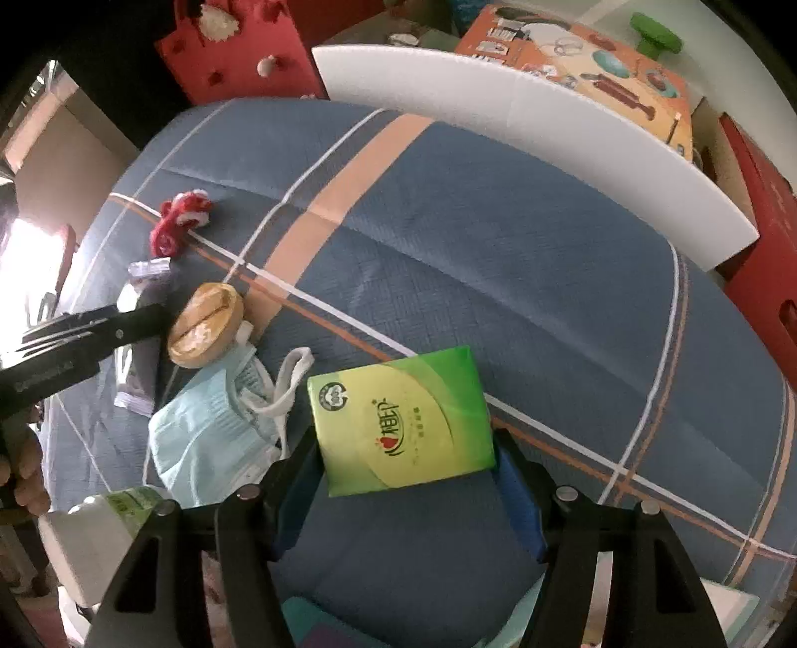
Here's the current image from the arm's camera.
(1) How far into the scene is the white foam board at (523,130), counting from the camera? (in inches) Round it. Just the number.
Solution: 7
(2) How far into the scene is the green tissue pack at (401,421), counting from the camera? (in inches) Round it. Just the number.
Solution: 4
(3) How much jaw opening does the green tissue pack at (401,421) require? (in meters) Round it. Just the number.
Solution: 0.06
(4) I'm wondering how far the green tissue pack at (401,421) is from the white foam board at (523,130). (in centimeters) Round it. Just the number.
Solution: 22
